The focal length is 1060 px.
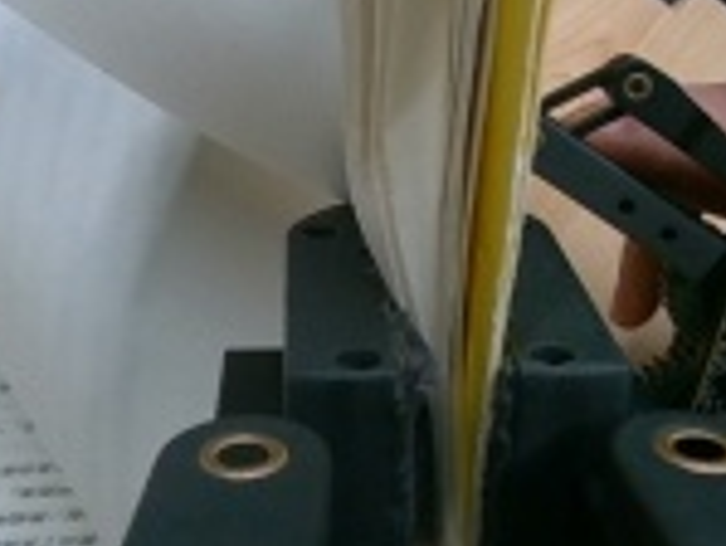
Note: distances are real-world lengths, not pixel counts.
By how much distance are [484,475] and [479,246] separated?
0.02 meters

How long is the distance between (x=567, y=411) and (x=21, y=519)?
180 mm

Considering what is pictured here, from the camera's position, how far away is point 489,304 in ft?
0.28

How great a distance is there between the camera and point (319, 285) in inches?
3.87

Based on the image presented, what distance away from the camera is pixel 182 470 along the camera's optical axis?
7.4 centimetres

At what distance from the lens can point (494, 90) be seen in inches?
3.24

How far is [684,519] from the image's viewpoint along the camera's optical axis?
0.07 m

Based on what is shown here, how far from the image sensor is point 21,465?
23.9cm

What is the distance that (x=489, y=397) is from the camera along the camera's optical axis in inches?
3.35

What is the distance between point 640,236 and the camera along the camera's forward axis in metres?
0.21

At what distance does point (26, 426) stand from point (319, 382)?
0.595ft

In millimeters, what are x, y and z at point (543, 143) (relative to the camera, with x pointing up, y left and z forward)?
(26, -36, 213)

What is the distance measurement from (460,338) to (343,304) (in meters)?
0.01

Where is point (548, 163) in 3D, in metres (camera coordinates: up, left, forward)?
(0.022, -0.037, 0.214)

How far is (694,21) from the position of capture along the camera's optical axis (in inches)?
20.06

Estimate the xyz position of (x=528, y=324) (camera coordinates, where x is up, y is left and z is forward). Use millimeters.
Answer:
(-4, -14, 90)
